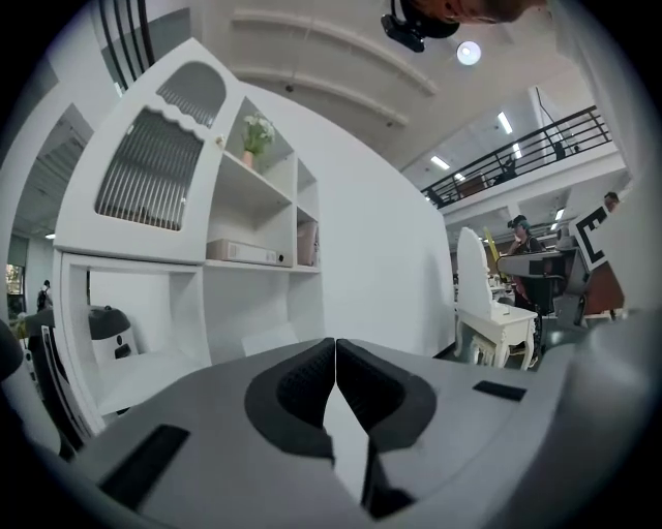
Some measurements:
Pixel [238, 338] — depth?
Around 65.4 cm.

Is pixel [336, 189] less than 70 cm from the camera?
No

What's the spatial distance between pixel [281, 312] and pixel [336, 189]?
My estimate is 100.3 cm.

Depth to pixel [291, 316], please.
About 100.1 cm.

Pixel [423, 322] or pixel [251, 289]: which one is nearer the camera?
Pixel [251, 289] is closer.

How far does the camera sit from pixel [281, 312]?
Looks like 95.2 cm.

